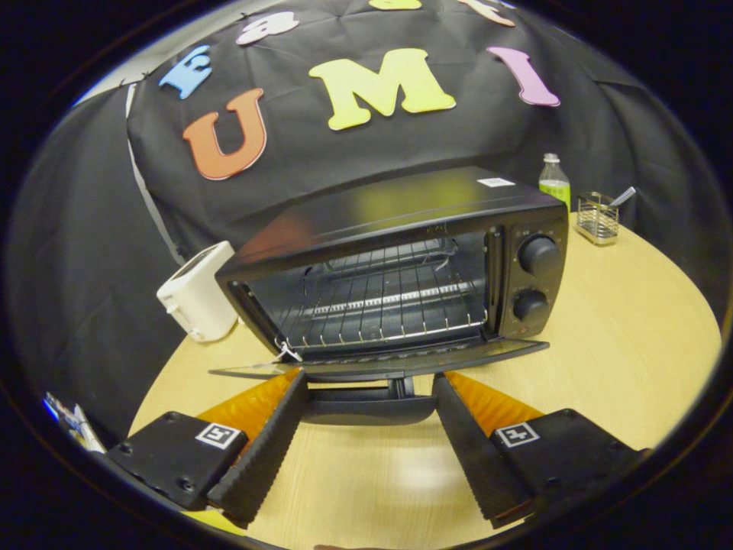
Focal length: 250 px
Give me the depth of the spot at pixel x=356, y=398. (Unit: m) Round it.
0.13 meters
Which is closest to the camera between the spot at pixel x=548, y=261 and the spot at pixel x=205, y=140?
the spot at pixel x=548, y=261
What's the z-distance of the spot at pixel x=563, y=407 from the camera, in m? Round it.
0.15 meters
Tell me the distance from the camera to the spot at pixel x=494, y=264. (Unit: m) Round it.
0.18 meters
The spot at pixel x=521, y=143: more than 0.2 meters from the lens or not? Return a boolean.
true
Please tell me the depth of the spot at pixel x=385, y=160 as seen from the camera. (Unit: m) Round it.
0.55 meters
